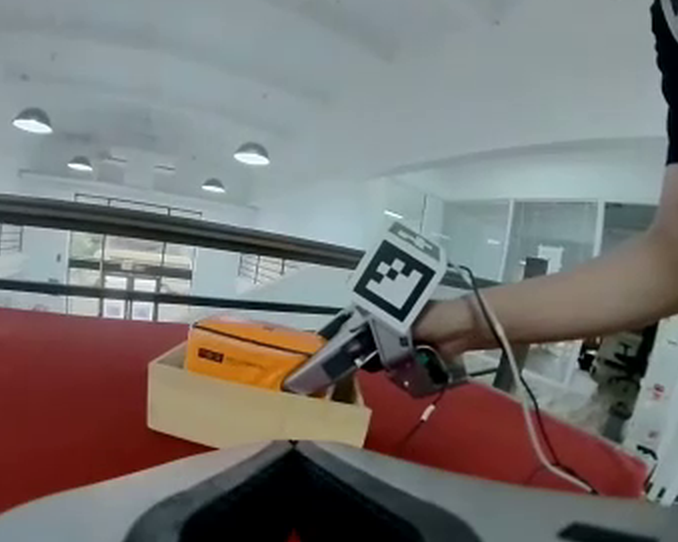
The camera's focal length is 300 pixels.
How far is the packet from me, looking through this camera? [m] Tell me briefly.
The depth is 0.29 meters.
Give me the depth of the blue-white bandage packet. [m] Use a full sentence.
No blue-white bandage packet in view, so I can't say.
How far from the camera would you say the spot at (387, 17) is? [m] Tell me briefly.
Around 2.80 meters.
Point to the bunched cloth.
I can't tell, because I don't see any bunched cloth.
How far does the spot at (251, 53) sit from the spot at (295, 389)? [m] Tell me briefly.
Straight line: 4.43 meters.
